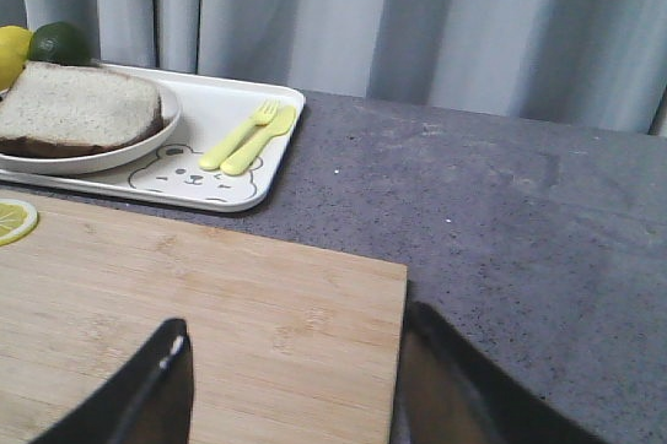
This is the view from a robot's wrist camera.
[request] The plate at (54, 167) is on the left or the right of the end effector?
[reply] left
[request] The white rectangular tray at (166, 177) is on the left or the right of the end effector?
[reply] left
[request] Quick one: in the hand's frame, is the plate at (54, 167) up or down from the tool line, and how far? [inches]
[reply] 3.5 in down
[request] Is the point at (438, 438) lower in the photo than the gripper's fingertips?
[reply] yes
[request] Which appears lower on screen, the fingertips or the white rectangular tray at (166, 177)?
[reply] the fingertips
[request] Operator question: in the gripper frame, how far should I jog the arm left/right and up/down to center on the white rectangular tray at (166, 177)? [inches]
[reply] 4.6 in to the left / 4.2 in down
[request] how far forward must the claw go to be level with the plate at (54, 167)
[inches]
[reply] around 15.1 in
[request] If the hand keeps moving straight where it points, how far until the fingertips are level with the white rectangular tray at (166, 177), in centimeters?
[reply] around 40.9 cm
